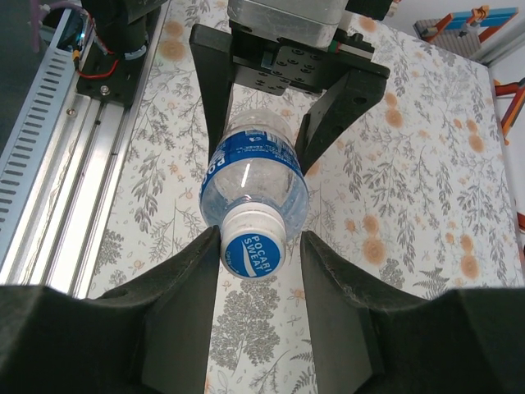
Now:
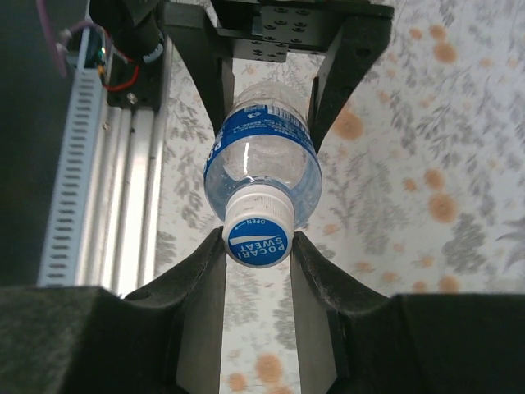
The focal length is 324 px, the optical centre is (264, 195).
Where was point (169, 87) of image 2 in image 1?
[144, 88]
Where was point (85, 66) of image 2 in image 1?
[58, 46]
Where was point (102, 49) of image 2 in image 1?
[82, 34]
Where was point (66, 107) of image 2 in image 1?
[30, 83]
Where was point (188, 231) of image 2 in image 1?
[138, 234]
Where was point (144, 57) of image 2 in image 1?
[126, 54]
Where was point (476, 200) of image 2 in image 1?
[401, 248]
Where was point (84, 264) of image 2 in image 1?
[16, 251]
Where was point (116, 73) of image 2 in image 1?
[92, 61]
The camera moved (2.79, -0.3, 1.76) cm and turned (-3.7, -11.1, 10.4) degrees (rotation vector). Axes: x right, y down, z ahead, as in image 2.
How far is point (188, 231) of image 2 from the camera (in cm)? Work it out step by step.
Match in image 1: (138, 234)
Lens distortion: small
With the camera's turn undone = (138, 234) rotated by (3.7, 11.1, -10.4) degrees = (213, 227)
Disparity in x = 213 − 188 = 25 px
Pixels from centre = 213 − 264 = -51 px
Depth = (focal length × move right − pixels from centre × move ahead) ÷ disparity = (324 × 2.79 − (-51) × 1.76) ÷ 25 = (903.96 − (-89.76)) ÷ 25 = 993.72 ÷ 25 = 39.7 cm
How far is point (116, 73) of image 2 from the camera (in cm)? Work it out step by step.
Match in image 1: (92, 61)
Lens distortion: small
With the camera's turn undone = (92, 61) rotated by (3.7, 11.1, -10.4) degrees = (141, 75)
Disparity in x = 141 − 116 = 25 px
Pixels from centre = 141 − 264 = -123 px
Depth = (focal length × move right − pixels from centre × move ahead) ÷ disparity = (324 × 2.79 − (-123) × 1.76) ÷ 25 = (903.96 − (-216.48)) ÷ 25 = 1120.44 ÷ 25 = 44.8 cm
